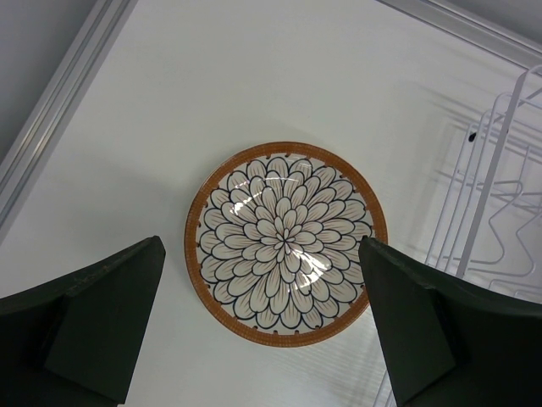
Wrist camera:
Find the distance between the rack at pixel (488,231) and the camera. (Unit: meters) 0.382 m
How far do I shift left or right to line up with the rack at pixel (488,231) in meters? Right 0.256 m
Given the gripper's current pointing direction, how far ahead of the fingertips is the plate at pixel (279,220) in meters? 0.133 m
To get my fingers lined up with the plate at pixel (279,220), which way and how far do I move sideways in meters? Right 0.014 m
